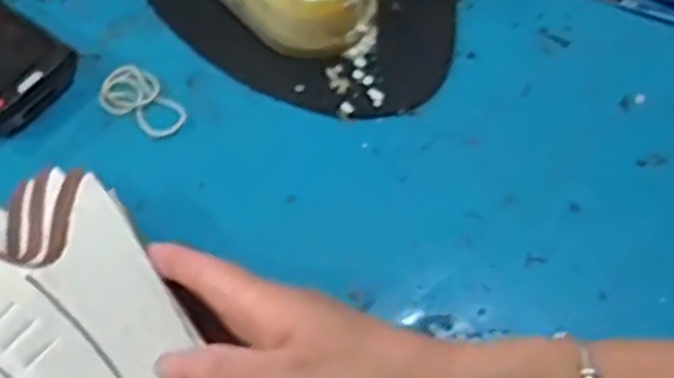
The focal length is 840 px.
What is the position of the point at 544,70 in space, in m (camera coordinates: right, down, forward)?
(0.136, -0.078, 0.542)

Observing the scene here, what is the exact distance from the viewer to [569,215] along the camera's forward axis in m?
0.48

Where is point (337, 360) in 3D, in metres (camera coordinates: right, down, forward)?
(0.000, 0.069, 0.343)

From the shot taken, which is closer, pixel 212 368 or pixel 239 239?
pixel 212 368

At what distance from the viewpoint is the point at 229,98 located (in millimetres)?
510

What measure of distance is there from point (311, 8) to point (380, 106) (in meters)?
0.07

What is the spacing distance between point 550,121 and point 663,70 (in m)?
0.09

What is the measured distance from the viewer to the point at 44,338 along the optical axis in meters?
0.38

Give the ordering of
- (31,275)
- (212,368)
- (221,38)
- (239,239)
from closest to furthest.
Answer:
1. (212,368)
2. (31,275)
3. (239,239)
4. (221,38)

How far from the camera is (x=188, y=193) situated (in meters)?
0.47

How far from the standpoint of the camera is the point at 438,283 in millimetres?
458

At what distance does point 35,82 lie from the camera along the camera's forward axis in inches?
18.91

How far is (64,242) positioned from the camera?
1.334 ft

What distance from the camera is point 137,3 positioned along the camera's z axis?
1.797ft

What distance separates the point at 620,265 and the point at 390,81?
0.17 meters

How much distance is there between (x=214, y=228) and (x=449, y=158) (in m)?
0.14

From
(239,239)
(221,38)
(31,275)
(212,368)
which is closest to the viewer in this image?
(212,368)

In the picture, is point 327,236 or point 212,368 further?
point 327,236

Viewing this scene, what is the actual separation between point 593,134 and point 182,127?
25.1cm

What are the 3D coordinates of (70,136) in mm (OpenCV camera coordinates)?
(-156, -31, 493)

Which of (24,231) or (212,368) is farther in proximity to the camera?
(24,231)

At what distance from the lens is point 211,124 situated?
49.9cm

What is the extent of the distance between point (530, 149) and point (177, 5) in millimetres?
245
